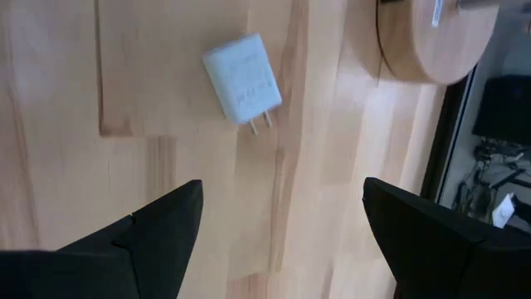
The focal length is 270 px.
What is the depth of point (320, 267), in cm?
28.7
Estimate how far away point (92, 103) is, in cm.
14.8
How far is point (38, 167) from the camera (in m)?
0.143
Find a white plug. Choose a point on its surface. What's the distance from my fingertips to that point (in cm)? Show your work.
Where the fingertips would meet: pixel (290, 194), depth ≈ 10.9 cm
White plug: pixel (243, 78), depth ≈ 16.5 cm
Forward = object depth - fingertip depth = 16.5 - 10.9 = 5.6 cm
Right of the fingertips ≈ -2.3 cm
Down from the fingertips ≈ -6.1 cm
Total distance = √(forward² + right² + down²) = √(5.6² + (-2.3)² + (-6.1)²) = 8.6 cm
